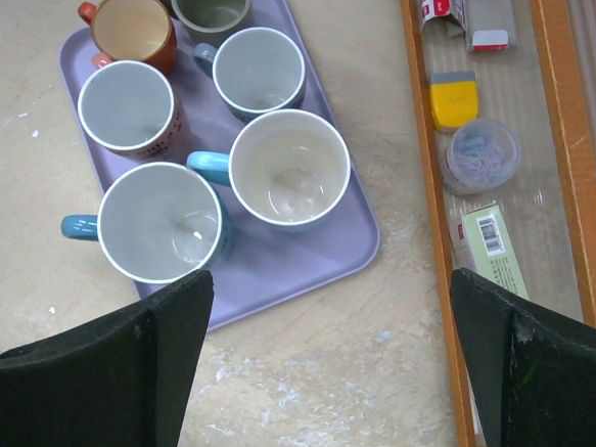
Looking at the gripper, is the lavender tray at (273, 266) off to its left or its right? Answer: Left
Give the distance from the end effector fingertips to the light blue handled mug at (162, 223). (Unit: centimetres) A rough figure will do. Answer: 23 centimetres
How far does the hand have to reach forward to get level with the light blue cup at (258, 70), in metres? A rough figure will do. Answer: 0.23 metres
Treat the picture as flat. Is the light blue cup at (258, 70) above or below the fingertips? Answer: Above
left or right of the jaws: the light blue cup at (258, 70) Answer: Left
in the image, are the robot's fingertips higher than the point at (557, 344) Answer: Yes
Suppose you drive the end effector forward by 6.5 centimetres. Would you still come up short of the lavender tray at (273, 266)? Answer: Yes
